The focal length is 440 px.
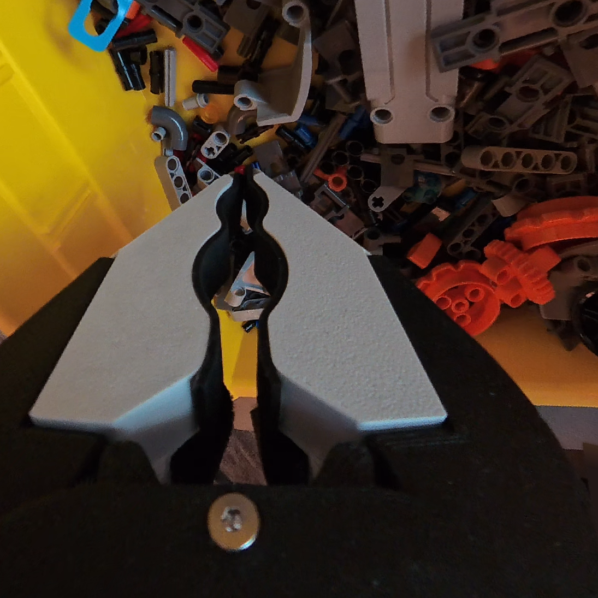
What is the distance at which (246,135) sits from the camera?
165mm

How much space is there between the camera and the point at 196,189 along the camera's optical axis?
0.600ft

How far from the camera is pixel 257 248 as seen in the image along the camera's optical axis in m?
0.106

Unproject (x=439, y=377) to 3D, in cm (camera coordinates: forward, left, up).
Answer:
(7.7, -2.1, -1.1)

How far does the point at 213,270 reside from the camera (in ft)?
0.332

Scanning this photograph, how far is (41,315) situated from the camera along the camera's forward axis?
0.078 meters

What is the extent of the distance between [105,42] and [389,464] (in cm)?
12.6

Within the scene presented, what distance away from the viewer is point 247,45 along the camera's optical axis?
13.7cm

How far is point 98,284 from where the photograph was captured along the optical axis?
0.281ft

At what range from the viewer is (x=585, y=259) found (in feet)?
0.581

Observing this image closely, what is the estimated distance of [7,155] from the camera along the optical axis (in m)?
0.109

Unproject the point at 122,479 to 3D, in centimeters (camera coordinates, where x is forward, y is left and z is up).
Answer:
(6.0, 2.4, -2.3)

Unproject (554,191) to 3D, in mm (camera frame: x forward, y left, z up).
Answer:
(162, -88, 40)
